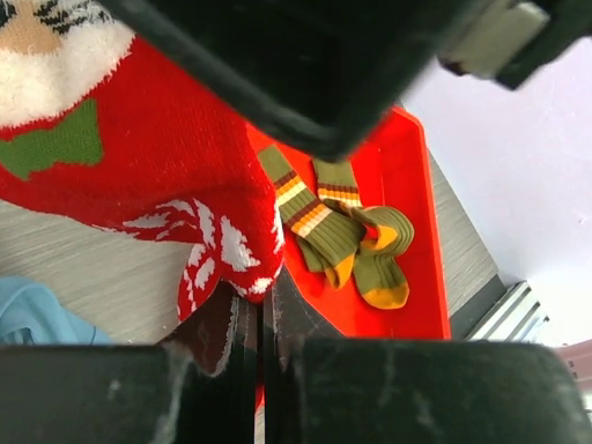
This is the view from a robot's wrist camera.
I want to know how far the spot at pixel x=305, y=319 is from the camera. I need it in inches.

around 3.6 inches

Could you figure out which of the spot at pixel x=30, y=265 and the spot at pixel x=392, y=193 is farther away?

the spot at pixel x=392, y=193

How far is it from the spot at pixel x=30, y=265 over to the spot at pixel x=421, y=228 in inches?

around 18.3 inches

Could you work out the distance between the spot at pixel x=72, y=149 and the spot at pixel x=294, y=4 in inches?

around 2.5 inches

